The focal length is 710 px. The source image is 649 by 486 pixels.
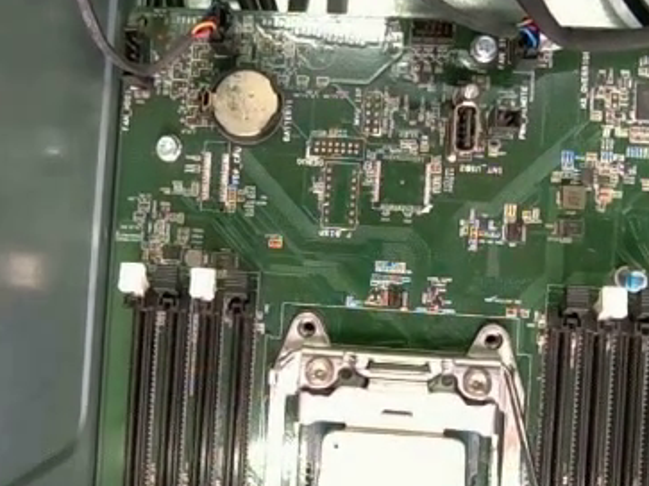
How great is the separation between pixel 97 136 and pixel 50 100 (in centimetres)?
3.2

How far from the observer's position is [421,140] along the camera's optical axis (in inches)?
8.46

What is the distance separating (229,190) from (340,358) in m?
0.06

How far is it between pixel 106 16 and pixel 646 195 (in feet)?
0.56

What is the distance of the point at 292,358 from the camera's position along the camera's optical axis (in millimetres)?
212

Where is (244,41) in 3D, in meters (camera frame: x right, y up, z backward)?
(-0.025, 0.062, -0.219)

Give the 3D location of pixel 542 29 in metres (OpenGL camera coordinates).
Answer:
(0.059, 0.058, -0.191)

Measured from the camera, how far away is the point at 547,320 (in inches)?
8.29

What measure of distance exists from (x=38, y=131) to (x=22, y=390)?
6.4cm

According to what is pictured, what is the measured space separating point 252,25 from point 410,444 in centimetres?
13.5

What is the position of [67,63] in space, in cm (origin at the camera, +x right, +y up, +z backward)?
(-6.9, 4.8, -18.8)

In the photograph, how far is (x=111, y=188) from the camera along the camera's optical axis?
8.69 inches

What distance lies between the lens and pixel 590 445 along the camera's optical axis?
207mm

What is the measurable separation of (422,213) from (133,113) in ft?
0.31

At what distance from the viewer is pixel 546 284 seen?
212 millimetres

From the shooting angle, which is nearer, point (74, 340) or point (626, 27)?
point (74, 340)

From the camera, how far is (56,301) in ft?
0.63

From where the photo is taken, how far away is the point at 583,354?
206 mm

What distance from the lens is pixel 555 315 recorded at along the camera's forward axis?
8.22 inches
